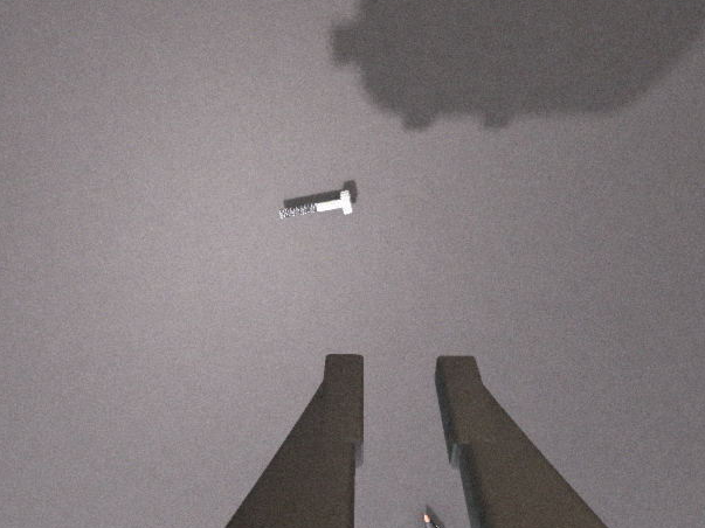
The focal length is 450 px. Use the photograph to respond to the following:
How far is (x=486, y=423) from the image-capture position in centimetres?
9.4

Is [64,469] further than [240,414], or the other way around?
[64,469]

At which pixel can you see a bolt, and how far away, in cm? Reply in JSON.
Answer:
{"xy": [320, 206], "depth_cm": 18.2}

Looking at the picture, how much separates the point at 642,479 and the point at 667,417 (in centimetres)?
6.0

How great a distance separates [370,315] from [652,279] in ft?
0.436

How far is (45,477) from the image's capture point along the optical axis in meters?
0.288

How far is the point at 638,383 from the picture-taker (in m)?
0.246

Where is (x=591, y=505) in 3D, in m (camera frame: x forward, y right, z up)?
(0.307, 0.162, -0.164)

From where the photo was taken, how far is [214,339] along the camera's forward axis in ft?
0.746

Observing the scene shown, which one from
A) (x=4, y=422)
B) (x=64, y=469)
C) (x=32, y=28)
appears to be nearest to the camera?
(x=32, y=28)

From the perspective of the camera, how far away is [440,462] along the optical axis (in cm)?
28.1

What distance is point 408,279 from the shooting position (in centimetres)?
20.9

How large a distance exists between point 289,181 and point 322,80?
0.137ft

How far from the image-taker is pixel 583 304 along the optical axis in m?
0.217

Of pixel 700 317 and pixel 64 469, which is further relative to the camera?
pixel 64 469

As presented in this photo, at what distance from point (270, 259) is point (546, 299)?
132 mm

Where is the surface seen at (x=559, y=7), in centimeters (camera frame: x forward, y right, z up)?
(15.1, 7.0, 8.6)

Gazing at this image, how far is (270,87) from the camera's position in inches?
6.45
